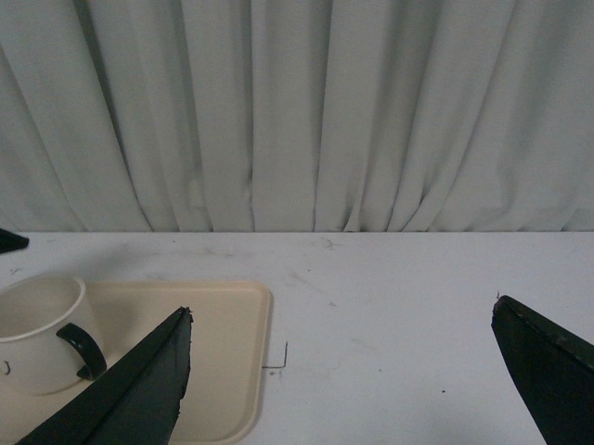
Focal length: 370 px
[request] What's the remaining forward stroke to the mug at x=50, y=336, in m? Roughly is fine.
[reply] Close to 0.16 meters.
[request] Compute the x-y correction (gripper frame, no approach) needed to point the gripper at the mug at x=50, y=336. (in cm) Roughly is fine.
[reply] Move 23 centimeters left and 18 centimeters down.
